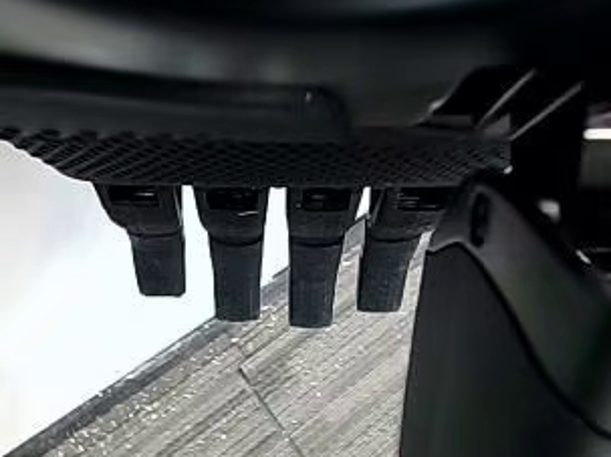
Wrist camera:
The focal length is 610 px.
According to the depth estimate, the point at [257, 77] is 6.1 centimetres from the camera.
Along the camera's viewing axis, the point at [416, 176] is 8.1 centimetres out.
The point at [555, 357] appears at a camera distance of 5.2 centimetres.
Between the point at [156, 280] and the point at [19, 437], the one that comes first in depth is the point at [156, 280].
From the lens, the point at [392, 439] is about 60.9 centimetres away.
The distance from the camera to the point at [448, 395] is 6.5 centimetres.
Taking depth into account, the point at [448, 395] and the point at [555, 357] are 1.6 centimetres apart.
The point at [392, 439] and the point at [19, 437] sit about 35.4 centimetres from each other.
